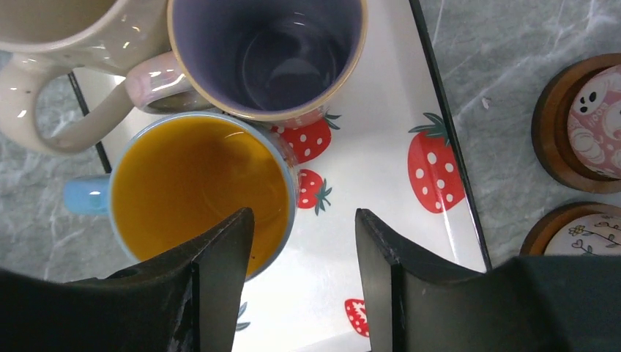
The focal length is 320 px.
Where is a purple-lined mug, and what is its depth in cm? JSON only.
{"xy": [268, 53], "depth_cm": 24.4}
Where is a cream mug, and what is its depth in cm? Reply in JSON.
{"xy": [83, 36], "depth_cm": 11.4}
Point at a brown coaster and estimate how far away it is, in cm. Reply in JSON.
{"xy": [563, 166], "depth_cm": 25.1}
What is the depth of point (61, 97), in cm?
25.5
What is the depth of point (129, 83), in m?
0.157
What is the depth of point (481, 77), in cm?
25.5
